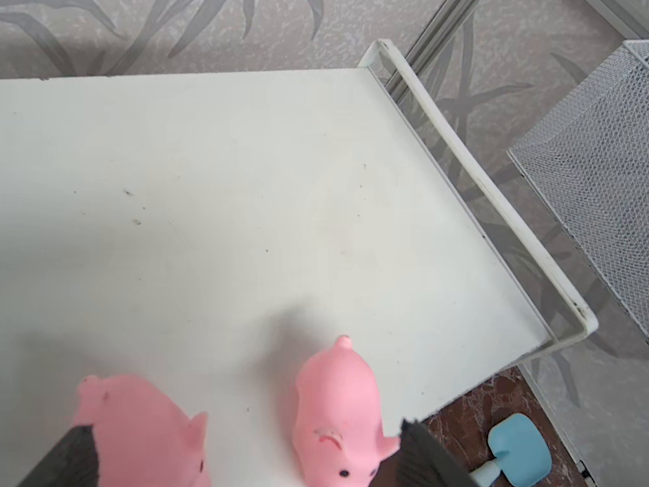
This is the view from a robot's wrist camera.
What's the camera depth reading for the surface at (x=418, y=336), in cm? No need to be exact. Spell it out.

Twenty-two centimetres.

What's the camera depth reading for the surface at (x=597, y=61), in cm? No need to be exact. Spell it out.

Sixty-six centimetres.

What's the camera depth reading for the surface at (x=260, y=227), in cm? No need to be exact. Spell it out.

Twenty-one centimetres.

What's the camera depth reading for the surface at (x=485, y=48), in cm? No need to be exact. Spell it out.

Seventy-six centimetres.

